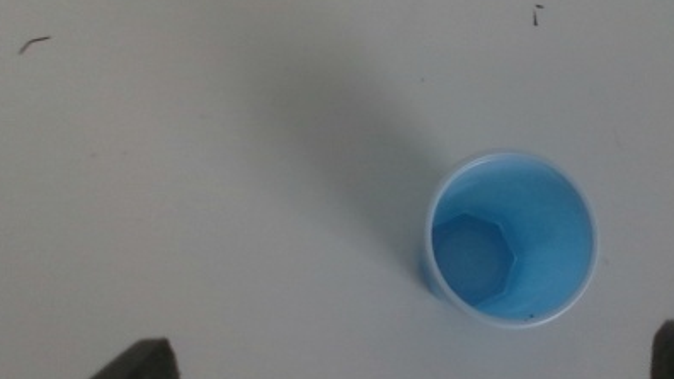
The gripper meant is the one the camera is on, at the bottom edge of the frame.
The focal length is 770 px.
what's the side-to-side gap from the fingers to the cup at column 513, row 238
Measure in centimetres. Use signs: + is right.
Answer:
5.2
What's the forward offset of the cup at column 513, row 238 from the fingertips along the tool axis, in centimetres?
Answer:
23.6
